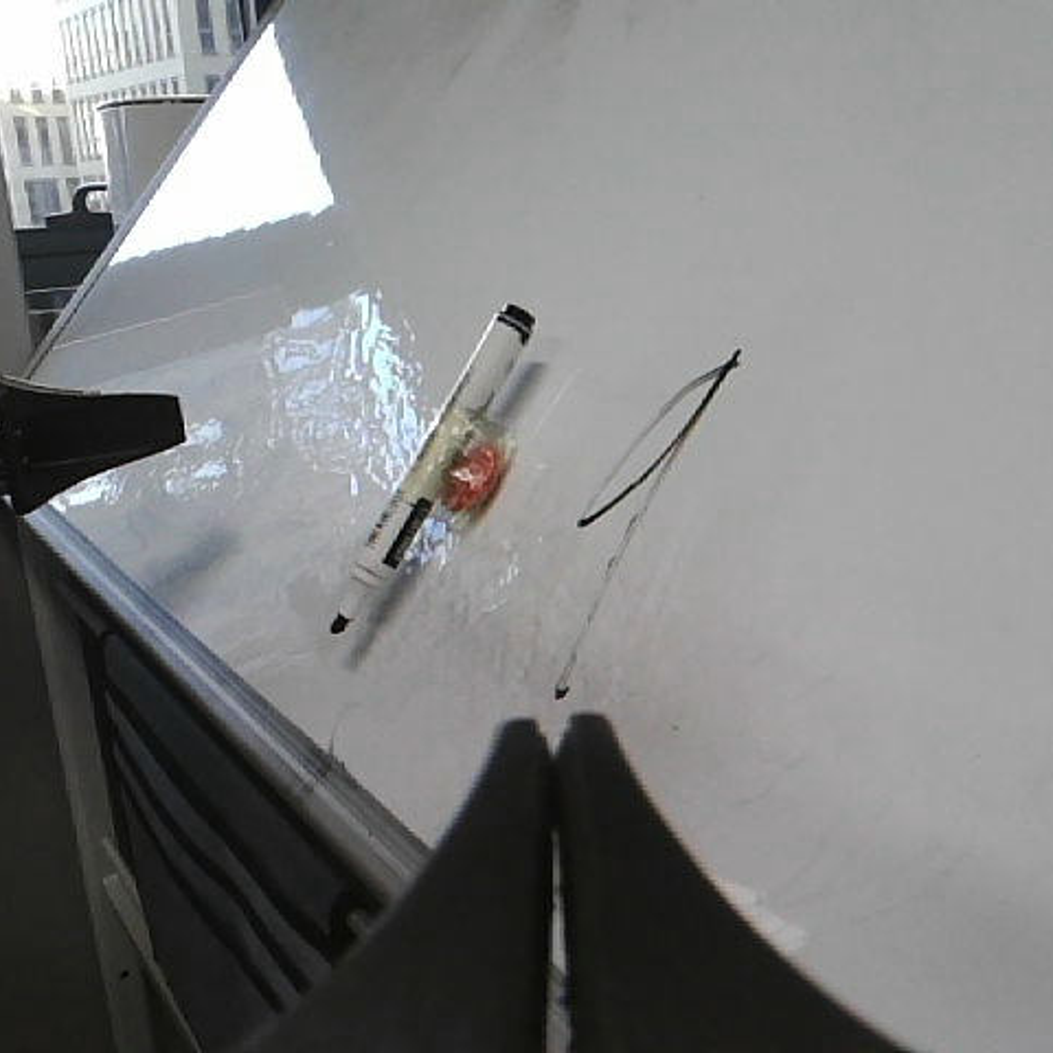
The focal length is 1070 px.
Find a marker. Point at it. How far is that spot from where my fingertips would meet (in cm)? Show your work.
Where the fingertips would meet: at (556, 795), depth: about 11.7 cm
Marker: at (510, 330), depth: about 40.0 cm
Forward = object depth - fingertip depth = 40.0 - 11.7 = 28.3 cm
Right of the fingertips: about -1.6 cm
Down from the fingertips: about -9.7 cm
Total distance = sqrt(forward^2 + right^2 + down^2) = sqrt(28.3^2 + (-1.6)^2 + (-9.7)^2) = 30.0 cm
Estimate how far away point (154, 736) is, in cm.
57.2
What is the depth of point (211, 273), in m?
0.722
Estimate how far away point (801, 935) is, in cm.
24.4
